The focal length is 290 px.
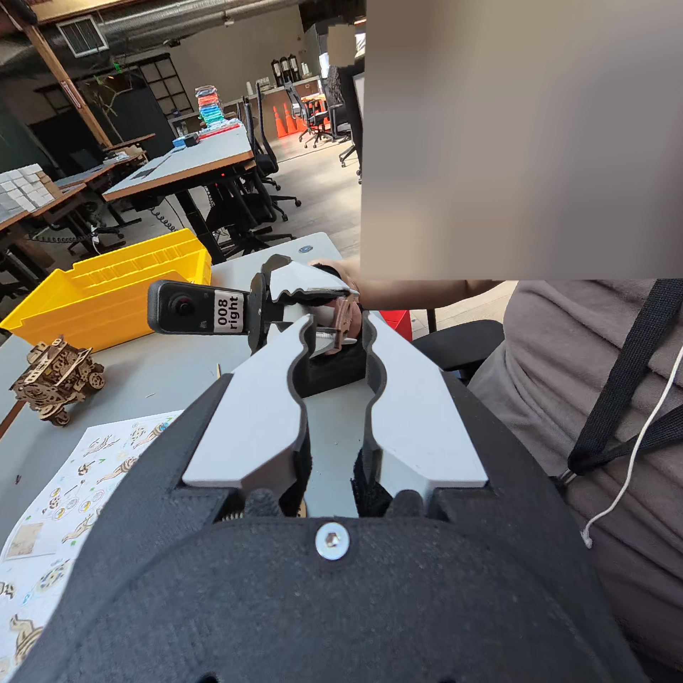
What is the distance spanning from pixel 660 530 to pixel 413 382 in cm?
25.1

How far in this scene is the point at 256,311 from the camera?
25.8cm

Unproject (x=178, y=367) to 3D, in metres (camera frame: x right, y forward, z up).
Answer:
(-0.254, 0.447, -0.040)

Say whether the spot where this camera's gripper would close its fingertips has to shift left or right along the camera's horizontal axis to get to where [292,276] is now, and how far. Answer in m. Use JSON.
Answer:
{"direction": "left", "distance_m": 0.033}

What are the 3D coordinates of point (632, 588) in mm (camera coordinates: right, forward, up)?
(218, 215, -186)

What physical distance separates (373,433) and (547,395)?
0.880 feet

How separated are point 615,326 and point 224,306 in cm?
31.2

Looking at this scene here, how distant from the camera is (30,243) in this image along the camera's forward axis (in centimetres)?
314.9

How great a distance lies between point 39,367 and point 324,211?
3040 mm

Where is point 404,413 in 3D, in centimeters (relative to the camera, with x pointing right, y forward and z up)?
(1.8, 8.0, -2.0)

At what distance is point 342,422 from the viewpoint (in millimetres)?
319

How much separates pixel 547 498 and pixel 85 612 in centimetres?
8.6

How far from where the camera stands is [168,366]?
17.85 inches

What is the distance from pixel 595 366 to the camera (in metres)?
0.221

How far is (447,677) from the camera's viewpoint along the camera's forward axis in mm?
37

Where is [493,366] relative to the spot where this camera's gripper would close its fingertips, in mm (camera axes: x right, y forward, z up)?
(184, 193, -45)

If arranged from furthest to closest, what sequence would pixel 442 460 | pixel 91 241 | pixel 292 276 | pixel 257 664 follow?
pixel 91 241 → pixel 292 276 → pixel 442 460 → pixel 257 664

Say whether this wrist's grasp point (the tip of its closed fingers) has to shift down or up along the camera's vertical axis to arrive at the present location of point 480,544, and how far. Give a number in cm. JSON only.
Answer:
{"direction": "down", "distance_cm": 5.0}

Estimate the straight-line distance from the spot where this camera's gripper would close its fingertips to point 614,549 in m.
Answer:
0.280

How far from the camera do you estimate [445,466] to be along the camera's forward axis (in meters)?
0.066

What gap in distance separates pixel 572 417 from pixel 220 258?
191.1 cm

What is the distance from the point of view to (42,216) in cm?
240.1

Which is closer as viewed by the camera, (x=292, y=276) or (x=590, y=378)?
(x=292, y=276)

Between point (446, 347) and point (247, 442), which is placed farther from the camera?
point (446, 347)

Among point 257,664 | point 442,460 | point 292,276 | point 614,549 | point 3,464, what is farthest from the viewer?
point 3,464

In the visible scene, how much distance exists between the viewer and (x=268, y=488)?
6.8cm

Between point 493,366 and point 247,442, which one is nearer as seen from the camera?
point 247,442
